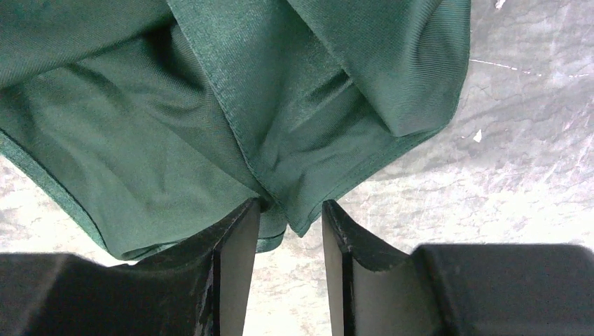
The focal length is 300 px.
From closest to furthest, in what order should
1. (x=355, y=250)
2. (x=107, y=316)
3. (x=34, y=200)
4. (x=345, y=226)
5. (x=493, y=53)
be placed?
(x=107, y=316) < (x=355, y=250) < (x=345, y=226) < (x=493, y=53) < (x=34, y=200)

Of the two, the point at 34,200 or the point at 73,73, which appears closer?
the point at 73,73

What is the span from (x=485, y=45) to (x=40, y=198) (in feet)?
0.861

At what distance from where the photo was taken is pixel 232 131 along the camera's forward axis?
4.99 inches

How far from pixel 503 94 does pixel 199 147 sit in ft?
0.518

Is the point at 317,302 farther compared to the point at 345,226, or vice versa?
the point at 317,302

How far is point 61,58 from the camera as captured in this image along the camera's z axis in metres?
0.122

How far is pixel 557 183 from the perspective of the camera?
0.177m

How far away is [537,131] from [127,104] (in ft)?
0.719

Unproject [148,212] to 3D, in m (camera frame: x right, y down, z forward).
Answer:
(-0.090, 0.027, 0.175)

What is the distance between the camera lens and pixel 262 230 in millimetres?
178

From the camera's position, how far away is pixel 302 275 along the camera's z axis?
0.206 m

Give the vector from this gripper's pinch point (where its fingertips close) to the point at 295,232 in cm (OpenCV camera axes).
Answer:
(0.2, 2.0, 2.9)

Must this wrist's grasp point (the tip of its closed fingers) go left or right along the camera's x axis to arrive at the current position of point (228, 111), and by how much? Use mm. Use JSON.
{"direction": "left", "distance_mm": 23}

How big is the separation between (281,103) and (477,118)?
0.105 meters

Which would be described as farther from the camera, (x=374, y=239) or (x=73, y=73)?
(x=73, y=73)

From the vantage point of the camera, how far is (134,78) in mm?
133

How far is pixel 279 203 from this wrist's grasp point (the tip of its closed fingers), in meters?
0.018

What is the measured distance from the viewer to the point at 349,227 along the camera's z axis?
0.329 feet

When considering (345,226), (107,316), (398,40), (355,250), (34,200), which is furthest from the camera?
(34,200)

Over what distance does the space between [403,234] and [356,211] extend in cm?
3.6

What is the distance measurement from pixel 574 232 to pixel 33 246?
1.145 feet

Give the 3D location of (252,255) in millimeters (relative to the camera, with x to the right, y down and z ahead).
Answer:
(-21, 38, 130)

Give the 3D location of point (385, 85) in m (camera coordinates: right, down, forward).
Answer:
(0.036, -0.035, 0.132)

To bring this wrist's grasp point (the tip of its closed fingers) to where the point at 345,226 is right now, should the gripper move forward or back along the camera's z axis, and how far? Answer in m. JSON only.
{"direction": "back", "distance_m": 0.048}

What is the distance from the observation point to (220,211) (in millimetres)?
177

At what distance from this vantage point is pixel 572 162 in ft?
0.564
